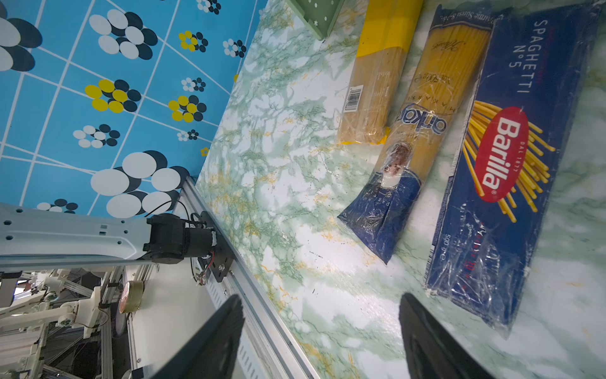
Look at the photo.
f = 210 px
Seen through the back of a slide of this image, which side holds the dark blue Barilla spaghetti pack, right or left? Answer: left
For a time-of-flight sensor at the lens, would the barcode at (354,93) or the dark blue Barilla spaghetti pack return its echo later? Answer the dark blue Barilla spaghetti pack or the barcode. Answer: the barcode
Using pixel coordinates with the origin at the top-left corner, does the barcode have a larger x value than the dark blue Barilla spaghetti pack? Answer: no
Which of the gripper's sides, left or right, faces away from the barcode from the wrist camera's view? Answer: left
